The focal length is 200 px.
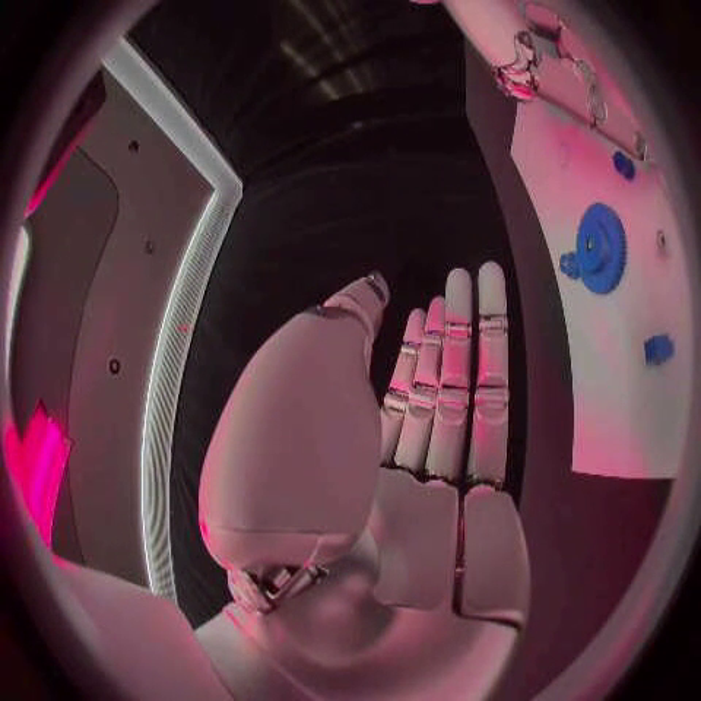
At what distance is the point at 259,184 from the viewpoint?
1.14 m

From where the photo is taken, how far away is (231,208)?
113.6cm

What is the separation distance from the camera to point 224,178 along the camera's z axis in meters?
1.04

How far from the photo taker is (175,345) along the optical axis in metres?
0.87

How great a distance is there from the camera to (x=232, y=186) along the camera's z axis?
1117mm

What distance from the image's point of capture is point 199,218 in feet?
3.08

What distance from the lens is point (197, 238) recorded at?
94.9cm

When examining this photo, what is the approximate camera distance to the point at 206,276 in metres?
1.02
